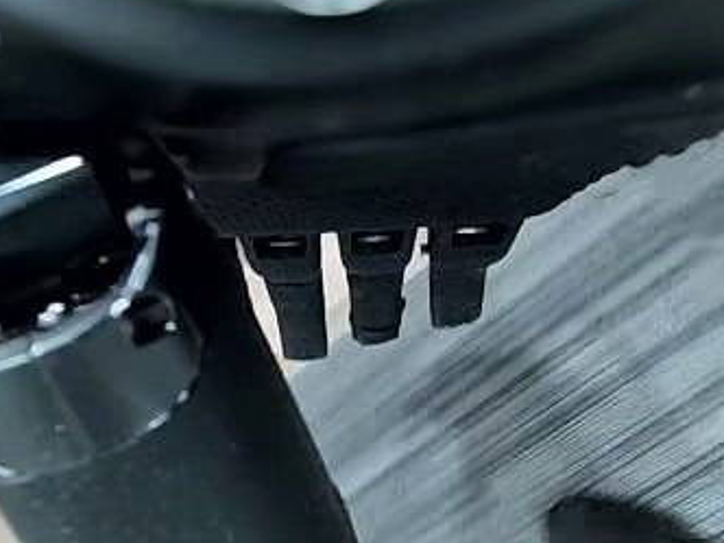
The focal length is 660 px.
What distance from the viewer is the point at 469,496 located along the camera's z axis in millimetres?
623

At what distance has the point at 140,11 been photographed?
0.159 ft

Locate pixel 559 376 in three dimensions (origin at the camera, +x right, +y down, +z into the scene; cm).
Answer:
(18.1, 9.8, 62.2)

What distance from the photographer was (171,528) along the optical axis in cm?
6.4

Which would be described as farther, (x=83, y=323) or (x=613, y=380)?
(x=613, y=380)

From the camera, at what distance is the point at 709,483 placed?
555 mm

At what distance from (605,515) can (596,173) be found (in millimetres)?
587

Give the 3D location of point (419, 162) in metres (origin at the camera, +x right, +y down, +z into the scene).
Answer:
(0.005, -0.010, 0.065)

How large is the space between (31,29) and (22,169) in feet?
0.045

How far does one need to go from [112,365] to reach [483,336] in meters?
0.622

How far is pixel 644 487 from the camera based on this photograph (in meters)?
0.570

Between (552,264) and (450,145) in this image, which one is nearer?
(450,145)

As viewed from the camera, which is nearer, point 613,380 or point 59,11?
point 59,11

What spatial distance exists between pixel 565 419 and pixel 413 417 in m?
0.146

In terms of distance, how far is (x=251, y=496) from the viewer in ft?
0.222

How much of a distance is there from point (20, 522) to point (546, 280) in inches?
24.73

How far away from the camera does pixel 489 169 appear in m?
0.067

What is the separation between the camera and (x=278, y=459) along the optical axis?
7.2cm

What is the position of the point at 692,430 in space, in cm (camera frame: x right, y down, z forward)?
(27.7, 13.6, 57.0)

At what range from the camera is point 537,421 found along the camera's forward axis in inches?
24.33

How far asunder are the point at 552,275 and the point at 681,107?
2.004 ft
